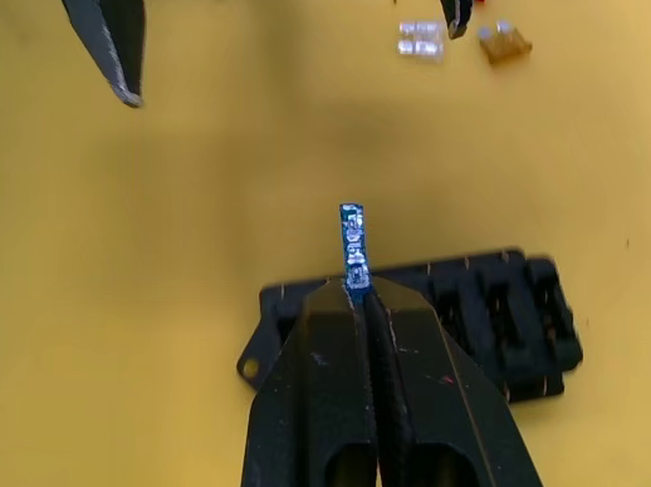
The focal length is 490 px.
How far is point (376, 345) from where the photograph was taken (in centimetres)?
7.5

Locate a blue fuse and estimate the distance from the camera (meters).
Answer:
[351,241], 0.101 meters

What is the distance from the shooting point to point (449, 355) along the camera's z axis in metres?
0.069

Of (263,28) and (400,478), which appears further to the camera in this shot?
(263,28)

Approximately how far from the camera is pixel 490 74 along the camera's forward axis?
200mm

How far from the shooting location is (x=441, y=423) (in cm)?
6.0

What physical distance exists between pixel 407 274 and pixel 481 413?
8.7 centimetres

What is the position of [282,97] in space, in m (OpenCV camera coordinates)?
(-0.017, -0.056, 0.189)

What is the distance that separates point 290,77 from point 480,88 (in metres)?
0.076

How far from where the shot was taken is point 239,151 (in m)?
0.180

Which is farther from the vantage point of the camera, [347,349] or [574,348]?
[574,348]

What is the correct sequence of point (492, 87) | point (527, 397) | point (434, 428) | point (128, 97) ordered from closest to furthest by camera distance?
point (434, 428) → point (128, 97) → point (527, 397) → point (492, 87)

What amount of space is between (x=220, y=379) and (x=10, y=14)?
6.82 inches

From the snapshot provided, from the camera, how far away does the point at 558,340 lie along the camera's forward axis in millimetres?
143

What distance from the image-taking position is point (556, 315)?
146mm

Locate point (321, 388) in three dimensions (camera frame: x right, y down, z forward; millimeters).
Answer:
(-1, 19, 63)

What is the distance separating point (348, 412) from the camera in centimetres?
6.1
